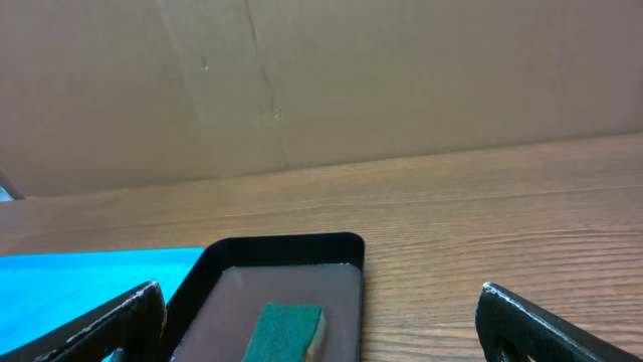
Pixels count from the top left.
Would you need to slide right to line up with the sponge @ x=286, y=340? No
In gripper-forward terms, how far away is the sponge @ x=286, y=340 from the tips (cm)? 11.2
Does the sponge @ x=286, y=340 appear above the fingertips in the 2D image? No
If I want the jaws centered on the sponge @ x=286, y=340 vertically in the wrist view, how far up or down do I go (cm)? down by 15.5
